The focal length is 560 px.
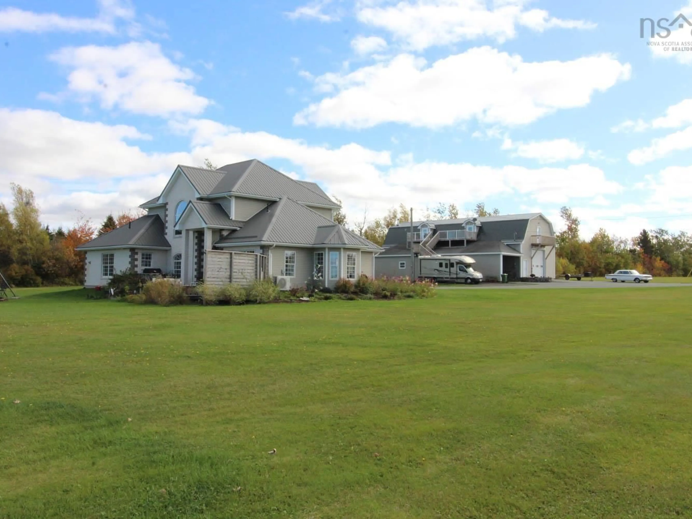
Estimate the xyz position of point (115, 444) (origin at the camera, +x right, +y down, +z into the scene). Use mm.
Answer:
(-2500, 2011, 6012)

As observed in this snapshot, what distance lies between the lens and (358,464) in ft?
18.0

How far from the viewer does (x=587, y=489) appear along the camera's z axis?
196 inches

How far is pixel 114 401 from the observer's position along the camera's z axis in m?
7.66

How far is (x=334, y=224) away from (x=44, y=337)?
23.4 metres

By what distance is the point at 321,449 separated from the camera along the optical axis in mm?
5864

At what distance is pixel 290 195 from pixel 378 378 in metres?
30.3

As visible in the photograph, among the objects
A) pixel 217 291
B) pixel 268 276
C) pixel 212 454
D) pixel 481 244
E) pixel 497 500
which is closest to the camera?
pixel 497 500

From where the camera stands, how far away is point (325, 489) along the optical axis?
4.94m

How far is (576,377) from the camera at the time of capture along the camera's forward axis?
9110 millimetres

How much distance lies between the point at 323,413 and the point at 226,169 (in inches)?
1398

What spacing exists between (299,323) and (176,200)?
23603 millimetres

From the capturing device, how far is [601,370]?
9721mm

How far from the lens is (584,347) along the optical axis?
1229cm

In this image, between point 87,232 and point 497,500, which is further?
point 87,232

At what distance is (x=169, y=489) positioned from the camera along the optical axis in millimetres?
4973

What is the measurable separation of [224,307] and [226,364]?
13.6m

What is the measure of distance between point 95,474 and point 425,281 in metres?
29.8

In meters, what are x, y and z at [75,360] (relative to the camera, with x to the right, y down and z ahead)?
(-5.07, 1.89, 10.40)

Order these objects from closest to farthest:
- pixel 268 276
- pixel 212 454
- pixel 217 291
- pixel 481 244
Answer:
pixel 212 454 → pixel 217 291 → pixel 268 276 → pixel 481 244

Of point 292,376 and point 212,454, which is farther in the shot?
point 292,376

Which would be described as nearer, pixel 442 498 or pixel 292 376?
pixel 442 498

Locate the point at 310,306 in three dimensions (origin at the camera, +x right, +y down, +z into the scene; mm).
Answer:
(-1544, 2058, 24498)
